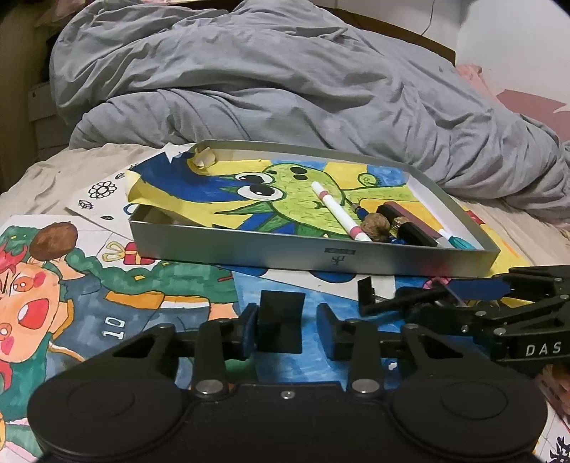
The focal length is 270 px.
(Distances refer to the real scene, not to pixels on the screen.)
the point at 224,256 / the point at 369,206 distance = 0.202 m
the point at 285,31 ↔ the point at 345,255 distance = 0.530 m
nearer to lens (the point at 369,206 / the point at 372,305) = the point at 372,305
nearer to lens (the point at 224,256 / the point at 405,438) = the point at 405,438
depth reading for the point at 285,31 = 0.440 m
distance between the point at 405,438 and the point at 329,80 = 0.504 m
